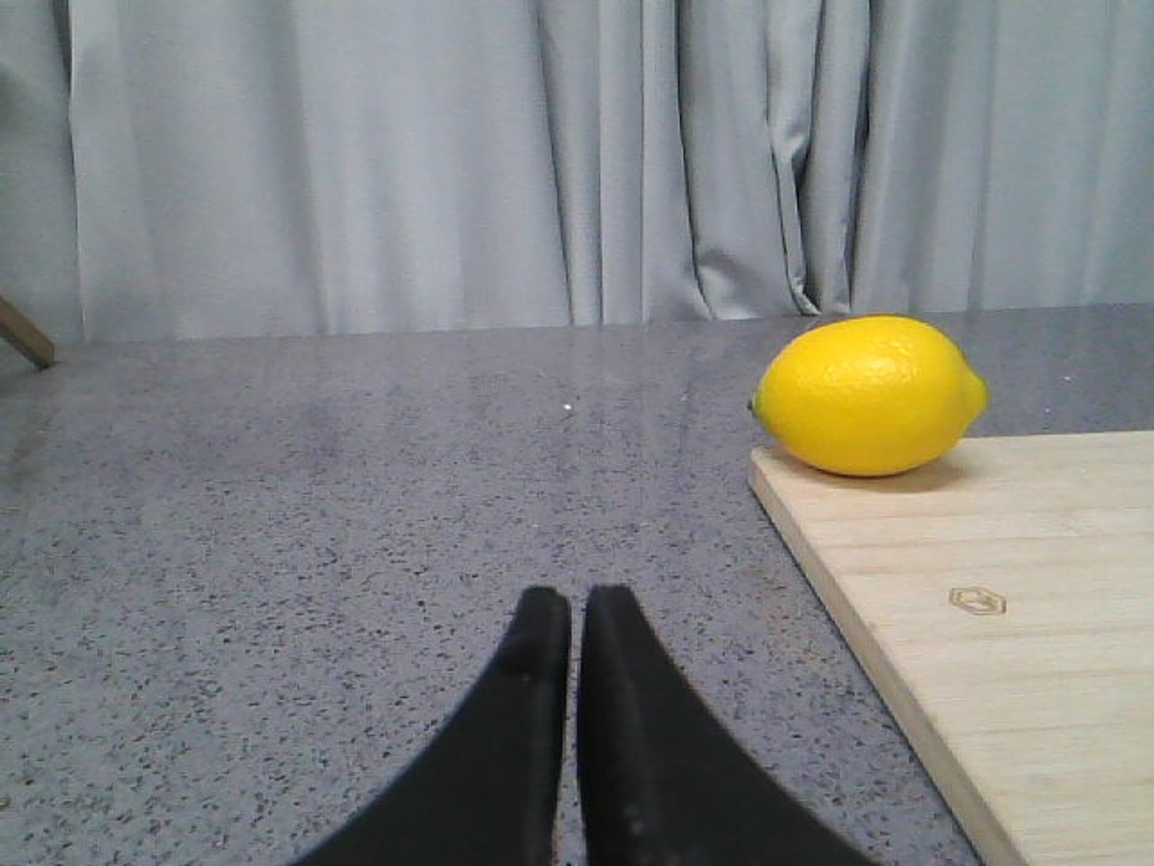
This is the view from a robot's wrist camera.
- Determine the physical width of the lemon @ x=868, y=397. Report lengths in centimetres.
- 7.4 cm
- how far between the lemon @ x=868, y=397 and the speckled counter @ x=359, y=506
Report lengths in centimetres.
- 22.6 cm
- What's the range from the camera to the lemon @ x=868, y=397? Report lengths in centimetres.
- 34.5 cm
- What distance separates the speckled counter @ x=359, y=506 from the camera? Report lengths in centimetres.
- 40.5 cm
